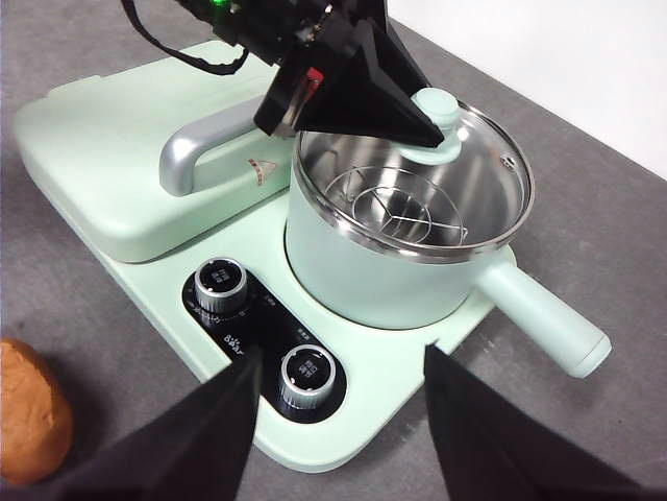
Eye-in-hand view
Question: What is the Euclidean distance from the gripper fingertips to the lid at column 491, row 167? Use mm. No need to be exact. Spell it out.
Answer: two hundred forty-seven millimetres

